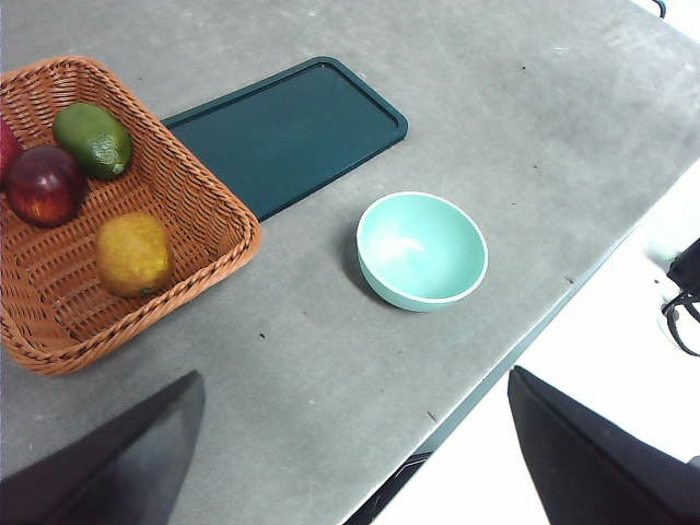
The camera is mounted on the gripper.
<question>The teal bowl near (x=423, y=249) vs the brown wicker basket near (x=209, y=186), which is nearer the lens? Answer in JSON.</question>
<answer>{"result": "brown wicker basket"}</answer>
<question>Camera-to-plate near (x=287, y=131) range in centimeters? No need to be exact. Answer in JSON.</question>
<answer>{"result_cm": 56}</answer>
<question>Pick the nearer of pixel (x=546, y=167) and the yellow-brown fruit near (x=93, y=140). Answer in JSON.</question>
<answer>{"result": "yellow-brown fruit near (x=93, y=140)"}</answer>
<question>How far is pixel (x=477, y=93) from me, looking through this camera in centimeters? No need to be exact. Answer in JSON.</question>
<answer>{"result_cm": 67}</answer>
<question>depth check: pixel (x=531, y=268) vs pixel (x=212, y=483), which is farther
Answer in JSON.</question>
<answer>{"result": "pixel (x=531, y=268)"}</answer>
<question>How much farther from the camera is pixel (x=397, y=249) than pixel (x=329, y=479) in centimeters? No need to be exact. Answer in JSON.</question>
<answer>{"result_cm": 13}</answer>
